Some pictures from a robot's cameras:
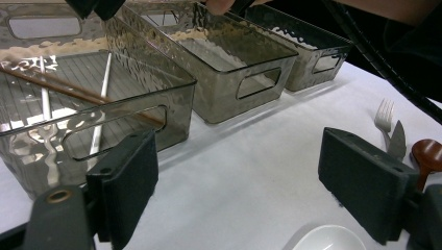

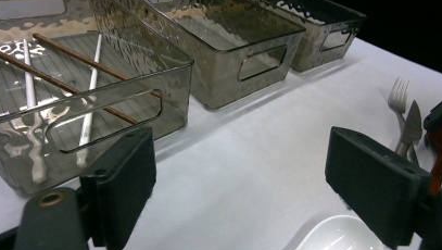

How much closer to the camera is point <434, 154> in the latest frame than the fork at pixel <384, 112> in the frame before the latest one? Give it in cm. 8.2 cm
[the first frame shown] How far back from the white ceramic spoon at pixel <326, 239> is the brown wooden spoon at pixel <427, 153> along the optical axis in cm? 10.7 cm
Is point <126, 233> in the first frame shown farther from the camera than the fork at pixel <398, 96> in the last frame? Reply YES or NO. NO
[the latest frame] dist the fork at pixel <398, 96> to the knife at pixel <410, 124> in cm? 5.5 cm
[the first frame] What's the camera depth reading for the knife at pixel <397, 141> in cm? 32.2 cm
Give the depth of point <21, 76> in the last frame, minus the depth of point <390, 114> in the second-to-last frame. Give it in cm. -8.9 cm
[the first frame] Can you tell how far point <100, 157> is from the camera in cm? 18.9 cm
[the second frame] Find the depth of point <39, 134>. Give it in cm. 14.9 cm
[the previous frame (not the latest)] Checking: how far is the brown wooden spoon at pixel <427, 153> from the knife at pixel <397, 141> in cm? 3.6 cm
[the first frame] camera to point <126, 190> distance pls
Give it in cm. 6.7 cm
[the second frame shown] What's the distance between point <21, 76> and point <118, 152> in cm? 28.4 cm
